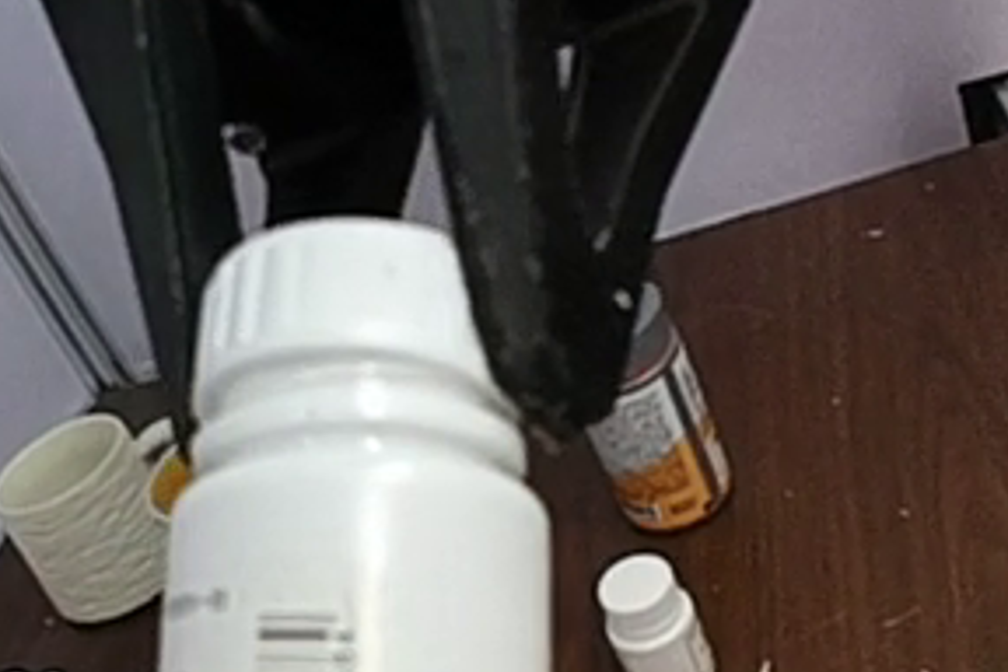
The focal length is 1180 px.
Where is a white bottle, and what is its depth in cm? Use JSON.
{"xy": [355, 666], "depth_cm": 7.9}
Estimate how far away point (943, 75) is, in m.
0.701
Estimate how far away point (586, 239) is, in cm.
10.4
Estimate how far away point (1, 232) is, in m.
0.936
